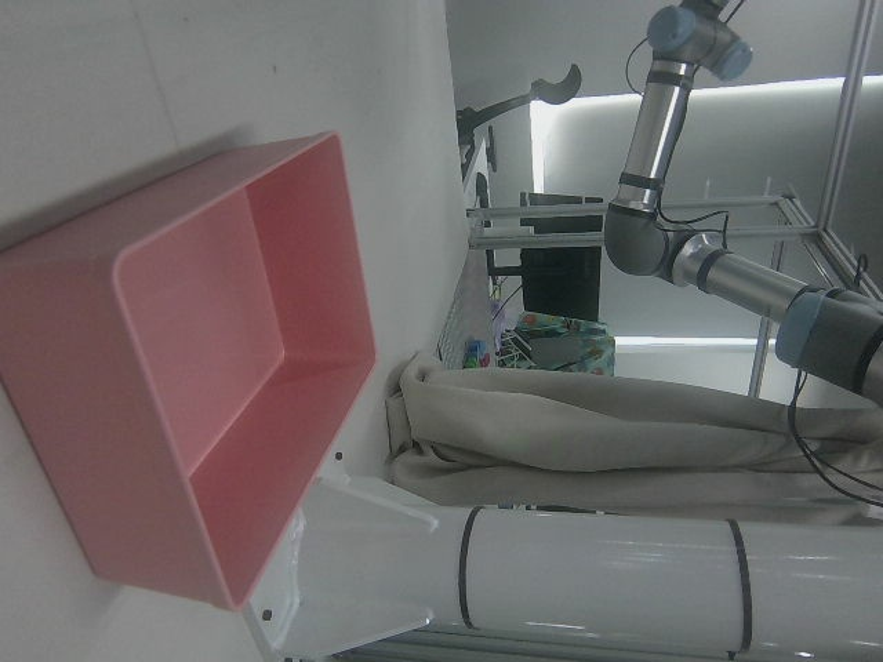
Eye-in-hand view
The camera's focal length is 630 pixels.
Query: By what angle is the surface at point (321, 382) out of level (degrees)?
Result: ~89°.
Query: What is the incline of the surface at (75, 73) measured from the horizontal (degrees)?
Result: ~0°.
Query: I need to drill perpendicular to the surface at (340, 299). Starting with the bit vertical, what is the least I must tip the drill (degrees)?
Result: ~90°.
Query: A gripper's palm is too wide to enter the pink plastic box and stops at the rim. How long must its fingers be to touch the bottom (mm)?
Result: ~98 millimetres.
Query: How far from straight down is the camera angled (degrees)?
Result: ~78°.
